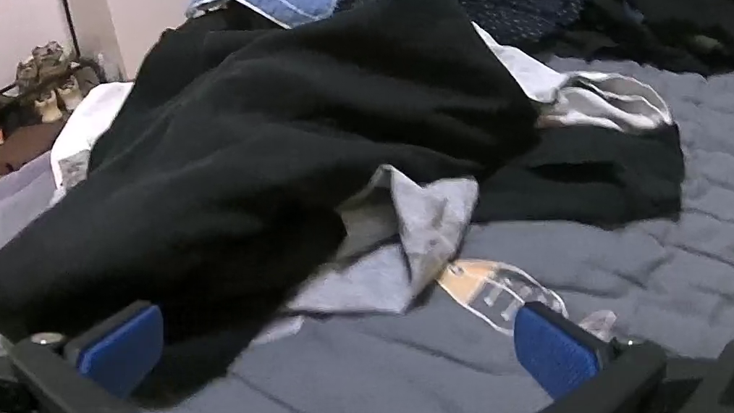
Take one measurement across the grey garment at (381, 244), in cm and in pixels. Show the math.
Real size ≈ 7.4 cm
Endpoints: (344, 224), (436, 275)
Apparent size = sqrt((436 - 344)^2 + (275 - 224)^2) = 105 px
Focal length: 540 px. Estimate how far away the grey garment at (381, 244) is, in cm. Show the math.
Distance from the camera = focal length * real size / apparent size = 540 * 7.4 / 105 = 38.1 cm
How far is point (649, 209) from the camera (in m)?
0.38
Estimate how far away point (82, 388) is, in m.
0.07
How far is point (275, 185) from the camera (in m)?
0.32
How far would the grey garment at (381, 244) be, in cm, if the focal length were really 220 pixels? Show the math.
Distance from the camera = focal length * real size / apparent size = 220 * 7.4 / 105 = 15.5 cm
